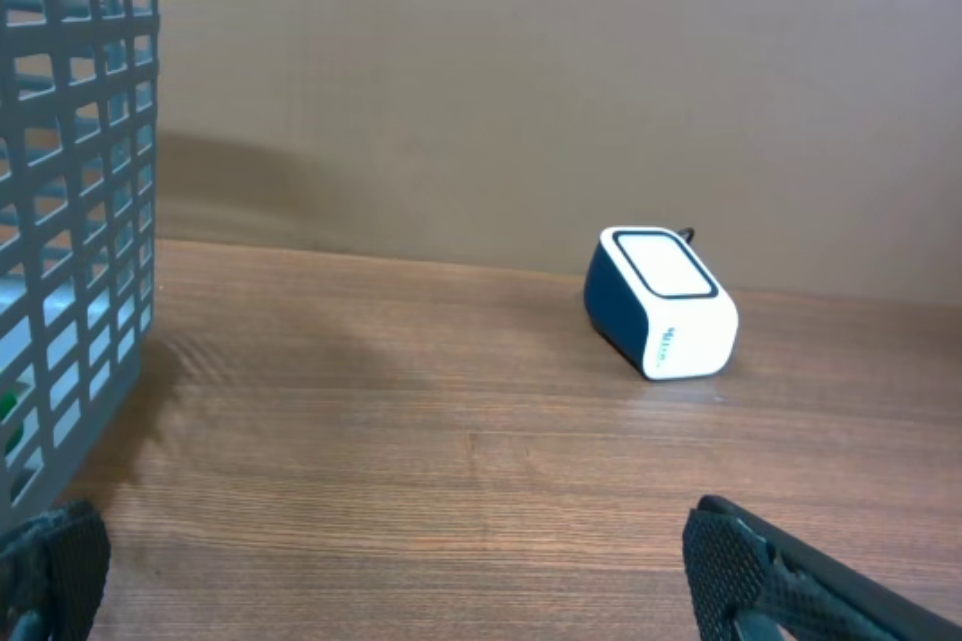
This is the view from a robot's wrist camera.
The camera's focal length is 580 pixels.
**Question:** am I lined up on the basket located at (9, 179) to within 2 in
(A) Yes
(B) No
**Answer:** B

**Question:** Could you estimate how far the white barcode scanner is from the fingertips of the gripper?
(A) 24.8 in
(B) 7.1 in
(C) 16.3 in
(D) 10.8 in
**Answer:** C

